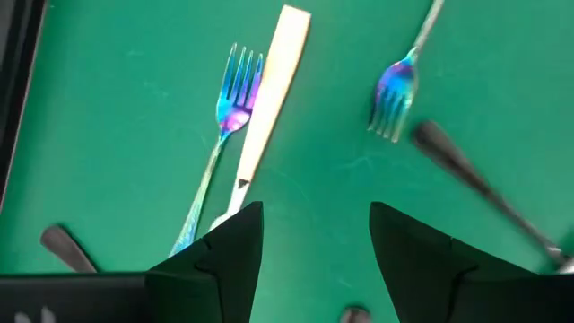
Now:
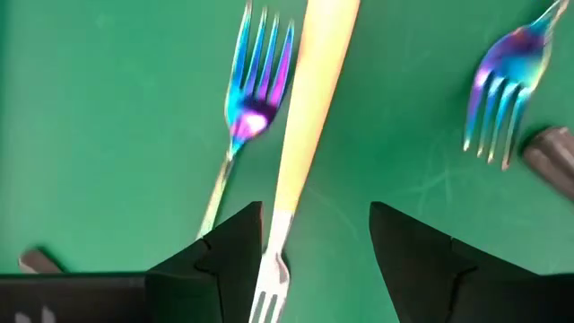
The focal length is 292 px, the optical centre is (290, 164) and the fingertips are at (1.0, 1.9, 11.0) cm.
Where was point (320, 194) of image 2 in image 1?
[277, 170]
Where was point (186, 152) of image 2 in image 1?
[187, 142]
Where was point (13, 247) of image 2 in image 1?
[37, 224]
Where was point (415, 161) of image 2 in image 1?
[342, 145]
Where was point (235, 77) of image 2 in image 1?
[223, 90]
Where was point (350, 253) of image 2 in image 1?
[301, 214]
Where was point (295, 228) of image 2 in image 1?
[250, 194]
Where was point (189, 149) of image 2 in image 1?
[189, 140]
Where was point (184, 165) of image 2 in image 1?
[184, 153]
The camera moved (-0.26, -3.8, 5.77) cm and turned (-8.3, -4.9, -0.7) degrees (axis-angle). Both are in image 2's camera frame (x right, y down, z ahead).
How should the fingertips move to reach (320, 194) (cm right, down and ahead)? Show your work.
Match in image 1: (277, 170)
Lens distortion: small
Without the rotation = (277, 170) rotated by (8.3, 4.9, 0.7) degrees = (302, 127)
Shift in y = 127 − 194 = -67 px
Pixels from centre = 127 − 164 = -37 px
Depth = (focal length × move down − pixels from centre × move ahead) / shift = (292 × (-3.8) − (-37) × 5.77) / (-67) = (-1109.6 − (-213.49)) / (-67) = -896.11 / (-67) = 13.4 cm
Right of the camera = (x − centre x) × depth / focal length = (320 − 290) × 13.4 / 292 = 1.4 cm
Down from the camera = (y − centre y) × depth / focal length = (194 − 164) × 13.4 / 292 = 1.4 cm
Offset = (right, down, depth) − fingertips = (1.4, 1.4, 13.4) − (1.0, 1.9, 11.0) = (0.4, -0.5, 2.4) cm
Would closing now pinch that exact spot? no
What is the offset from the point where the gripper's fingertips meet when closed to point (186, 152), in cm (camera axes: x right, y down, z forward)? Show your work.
Match in image 1: (187, 142)
Lens distortion: small
Without the rotation = (187, 142) rotated by (8.3, 4.9, 0.7) degrees = (213, 99)
Shift in y = 99 − 152 = -53 px
Pixels from centre = 99 − 164 = -65 px
Depth = (focal length × move down − pixels from centre × move ahead) / shift = (292 × (-3.8) − (-65) × 5.77) / (-53) = (-1109.6 − (-375.05)) / (-53) = -734.55 / (-53) = 13.9 cm
Right of the camera = (x − centre x) × depth / focal length = (186 − 290) × 13.9 / 292 = -5.0 cm
Down from the camera = (y − centre y) × depth / focal length = (152 − 164) × 13.9 / 292 = -0.6 cm
Offset = (right, down, depth) − fingertips = (-5.0, -0.6, 13.9) − (1.0, 1.9, 11.0) = (-6.0, -2.5, 2.9) cm
Would closing now pinch that exact spot? no
